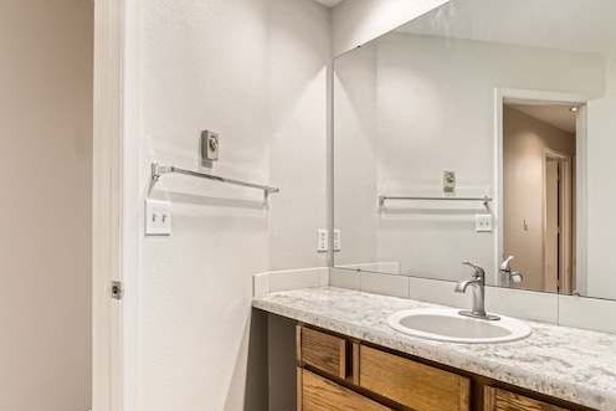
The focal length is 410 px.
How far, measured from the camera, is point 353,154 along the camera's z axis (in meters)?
2.22

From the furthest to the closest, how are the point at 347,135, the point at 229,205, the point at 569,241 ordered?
the point at 347,135 → the point at 229,205 → the point at 569,241

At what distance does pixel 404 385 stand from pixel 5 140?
6.93 feet

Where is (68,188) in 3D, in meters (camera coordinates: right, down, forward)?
(-1.31, -0.09, 2.34)

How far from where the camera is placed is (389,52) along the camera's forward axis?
6.77ft

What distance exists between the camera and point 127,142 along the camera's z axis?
1.33 metres

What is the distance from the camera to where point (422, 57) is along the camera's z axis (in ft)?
6.29

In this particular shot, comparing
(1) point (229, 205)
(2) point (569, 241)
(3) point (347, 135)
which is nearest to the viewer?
(2) point (569, 241)

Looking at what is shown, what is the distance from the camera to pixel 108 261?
133 cm

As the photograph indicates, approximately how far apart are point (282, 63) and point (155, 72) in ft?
2.81

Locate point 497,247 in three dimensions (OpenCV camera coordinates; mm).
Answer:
(765, 171, 1597)

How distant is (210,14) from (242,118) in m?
0.44

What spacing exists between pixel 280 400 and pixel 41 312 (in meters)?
1.32

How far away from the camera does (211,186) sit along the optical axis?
66.7 inches

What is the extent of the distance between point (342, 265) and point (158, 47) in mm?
1356

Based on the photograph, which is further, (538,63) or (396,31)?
(396,31)

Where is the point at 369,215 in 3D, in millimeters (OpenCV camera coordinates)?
(330, 55, 2150)

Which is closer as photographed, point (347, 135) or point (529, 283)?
point (529, 283)

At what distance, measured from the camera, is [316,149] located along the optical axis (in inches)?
90.1

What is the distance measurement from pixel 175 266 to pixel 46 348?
4.07ft

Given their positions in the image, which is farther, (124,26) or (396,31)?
(396,31)

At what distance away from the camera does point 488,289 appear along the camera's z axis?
1565 millimetres

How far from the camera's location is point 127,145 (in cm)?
133
